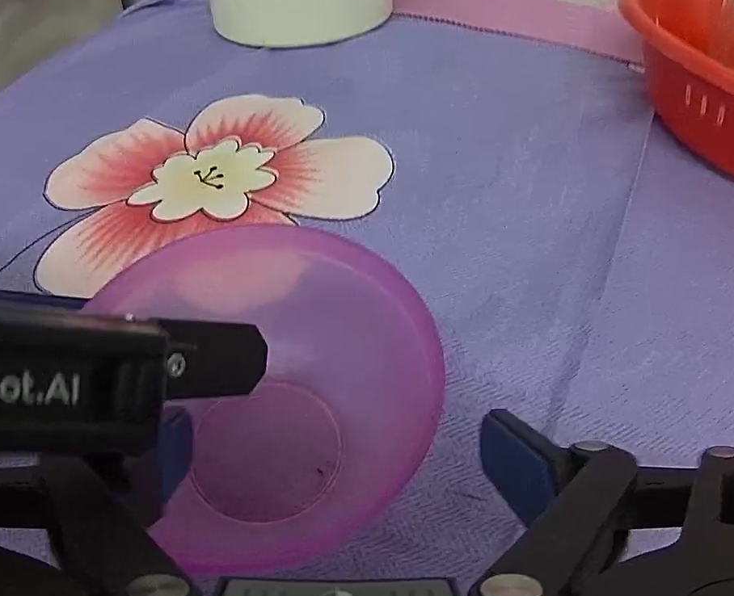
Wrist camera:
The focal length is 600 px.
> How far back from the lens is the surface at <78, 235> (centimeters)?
24.0 centimeters
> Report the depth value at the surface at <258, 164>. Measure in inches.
10.6 inches
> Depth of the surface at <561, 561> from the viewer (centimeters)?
6.4 centimeters
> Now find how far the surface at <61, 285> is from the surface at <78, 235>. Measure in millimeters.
30 millimeters
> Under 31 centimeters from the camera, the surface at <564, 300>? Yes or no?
yes
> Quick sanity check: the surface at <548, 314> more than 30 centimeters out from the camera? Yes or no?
no
